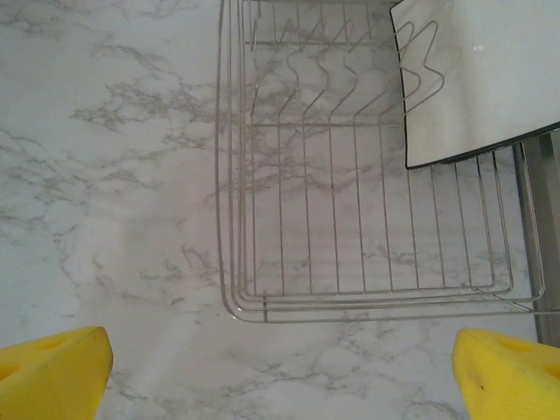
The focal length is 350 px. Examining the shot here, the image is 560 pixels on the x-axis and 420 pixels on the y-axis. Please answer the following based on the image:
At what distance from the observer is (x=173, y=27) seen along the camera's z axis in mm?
445

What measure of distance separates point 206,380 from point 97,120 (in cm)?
33.2

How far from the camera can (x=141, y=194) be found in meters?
0.41

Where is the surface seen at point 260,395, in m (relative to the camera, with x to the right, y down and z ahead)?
(-0.021, 0.201, 0.375)

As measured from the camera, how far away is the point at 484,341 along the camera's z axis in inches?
3.19

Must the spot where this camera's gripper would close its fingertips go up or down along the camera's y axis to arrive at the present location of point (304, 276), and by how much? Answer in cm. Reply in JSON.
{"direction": "down", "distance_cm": 3.7}

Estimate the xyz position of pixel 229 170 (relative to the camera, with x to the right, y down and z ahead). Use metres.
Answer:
(-0.060, -0.051, 0.415)

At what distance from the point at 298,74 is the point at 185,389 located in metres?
0.40

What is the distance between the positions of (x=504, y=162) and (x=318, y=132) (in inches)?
9.47

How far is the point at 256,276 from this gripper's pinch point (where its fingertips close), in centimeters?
30.7

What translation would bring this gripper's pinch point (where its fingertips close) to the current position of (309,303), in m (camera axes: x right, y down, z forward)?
(0.033, 0.067, 0.301)

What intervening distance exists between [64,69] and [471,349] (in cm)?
51.4

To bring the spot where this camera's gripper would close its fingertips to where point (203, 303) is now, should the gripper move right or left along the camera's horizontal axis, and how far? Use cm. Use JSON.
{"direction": "left", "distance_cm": 8.7}

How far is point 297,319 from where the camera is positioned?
1.281 feet

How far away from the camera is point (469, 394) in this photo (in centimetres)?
8.7

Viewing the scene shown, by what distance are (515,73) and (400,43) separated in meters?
0.17

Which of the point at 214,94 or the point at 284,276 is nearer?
the point at 284,276

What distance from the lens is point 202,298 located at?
0.39m

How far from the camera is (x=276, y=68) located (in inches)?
17.40

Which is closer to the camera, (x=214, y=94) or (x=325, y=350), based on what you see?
(x=325, y=350)

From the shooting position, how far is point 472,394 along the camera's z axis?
0.282 ft

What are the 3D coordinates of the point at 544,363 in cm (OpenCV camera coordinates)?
(5.4, 3.1, 7.0)

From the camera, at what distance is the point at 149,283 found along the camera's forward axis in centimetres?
38.9

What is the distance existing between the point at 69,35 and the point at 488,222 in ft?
1.90
